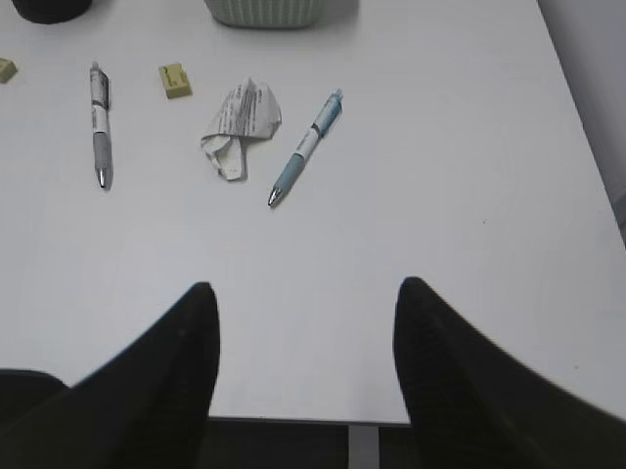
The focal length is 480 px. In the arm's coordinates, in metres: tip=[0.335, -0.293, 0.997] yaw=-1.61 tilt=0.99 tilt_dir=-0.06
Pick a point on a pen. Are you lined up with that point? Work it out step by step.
Pen: at (331, 111)
Spot straight below the gripper: (296, 444)
Error right in the image ≈ 0.032 m
Error up in the image ≈ 0.272 m
Image right, in the arm's axes = (cos(yaw), sin(yaw)) = (cos(-1.61), sin(-1.61)) = (-0.039, -0.999)
Image up, in the arm's axes = (-sin(yaw), cos(yaw)) = (0.999, -0.039)
Move = error right × image right + error up × image up = 0.032 × (-0.039, -0.999) + 0.272 × (0.999, -0.039) = (0.270, -0.043) m
New position = tip + move = (0.335, -0.293) + (0.270, -0.043) = (0.605, -0.336) m
Distance to move = √(0.270² + (-0.043)²) = 0.273 m
Lined up (within 0.02 m)? 0.273 ≥ 0.02, so no
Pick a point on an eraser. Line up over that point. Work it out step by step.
Eraser: at (174, 80)
Spot straight below the gripper: (296, 444)
Error right in the image ≈ -0.112 m
Error up in the image ≈ 0.303 m
Image right, in the arm's axes = (cos(yaw), sin(yaw)) = (cos(-1.61), sin(-1.61)) = (-0.039, -0.999)
Image up, in the arm's axes = (-sin(yaw), cos(yaw)) = (0.999, -0.039)
Move = error right × image right + error up × image up = -0.112 × (-0.039, -0.999) + 0.303 × (0.999, -0.039) = (0.307, 0.100) m
New position = tip + move = (0.335, -0.293) + (0.307, 0.100) = (0.642, -0.193) m
Distance to move = √(0.307² + 0.100²) = 0.323 m
Already lined up (within 0.02 m)? 0.323 ≥ 0.02, so no
